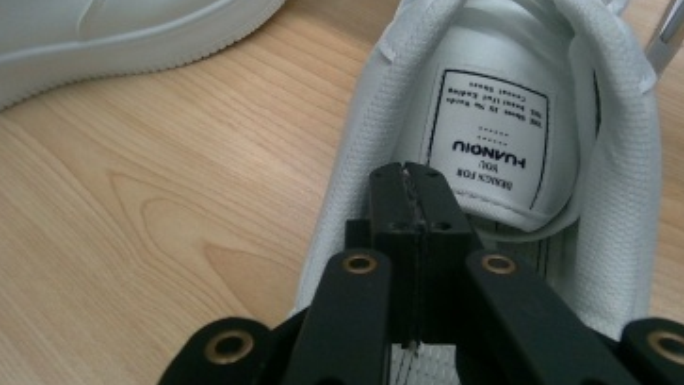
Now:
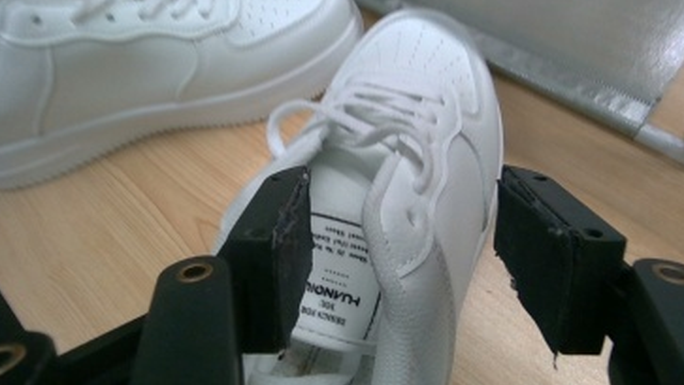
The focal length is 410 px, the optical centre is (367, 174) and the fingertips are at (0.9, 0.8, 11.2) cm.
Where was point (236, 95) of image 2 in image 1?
[154, 31]
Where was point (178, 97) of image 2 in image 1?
[79, 33]
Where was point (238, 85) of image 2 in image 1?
[153, 19]
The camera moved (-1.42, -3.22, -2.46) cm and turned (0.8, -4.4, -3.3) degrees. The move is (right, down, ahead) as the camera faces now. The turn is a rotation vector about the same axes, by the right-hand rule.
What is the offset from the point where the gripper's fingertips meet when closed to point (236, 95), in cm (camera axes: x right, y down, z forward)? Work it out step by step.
In image 1: (154, 31)
Lens distortion: small
Without the rotation = (154, 31) rotated by (-0.8, 4.4, 3.3) degrees = (201, 32)
Parallax in y = 32 - 95 = -63 px
Pixels from centre = 32 - 174 = -142 px
Depth = (focal length * move down - pixels from centre * move ahead) / parallax = (410 * (-3.22) - (-142) * (-2.46)) / (-63) = (-1320.2 - 349.32) / (-63) = -1669.52 / (-63) = 26.5 cm
Right of the camera = (x - centre x) * depth / focal length = (236 - 367) * 26.5 / 410 = -8.5 cm
Down from the camera = (y - centre y) * depth / focal length = (95 - 174) * 26.5 / 410 = -5.1 cm
From the fingertips = (right, down, depth) - fingertips = (-8.5, -5.1, 26.5) - (0.9, 0.8, 11.2) = (-9.4, -5.9, 15.3) cm
Is that point where the fingertips would close? no
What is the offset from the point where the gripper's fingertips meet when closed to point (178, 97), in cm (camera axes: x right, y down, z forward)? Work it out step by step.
In image 1: (79, 33)
Lens distortion: small
Without the rotation = (79, 33) rotated by (-0.8, 4.4, 3.3) degrees = (133, 31)
Parallax in y = 31 - 97 = -66 px
Pixels from centre = 31 - 174 = -143 px
Depth = (focal length * move down - pixels from centre * move ahead) / parallax = (410 * (-3.22) - (-143) * (-2.46)) / (-66) = (-1320.2 - 351.78) / (-66) = -1671.98 / (-66) = 25.3 cm
Right of the camera = (x - centre x) * depth / focal length = (178 - 367) * 25.3 / 410 = -11.7 cm
Down from the camera = (y - centre y) * depth / focal length = (97 - 174) * 25.3 / 410 = -4.8 cm
From the fingertips = (right, down, depth) - fingertips = (-11.7, -4.8, 25.3) - (0.9, 0.8, 11.2) = (-12.6, -5.6, 14.1) cm
Is that point where the fingertips would close? no
